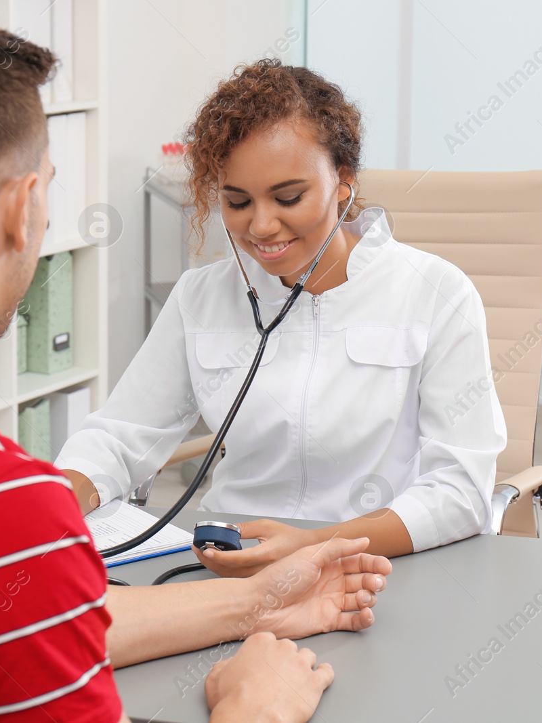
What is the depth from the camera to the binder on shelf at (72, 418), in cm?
257.4
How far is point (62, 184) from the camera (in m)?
2.441
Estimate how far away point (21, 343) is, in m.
2.509
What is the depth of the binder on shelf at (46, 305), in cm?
250.4
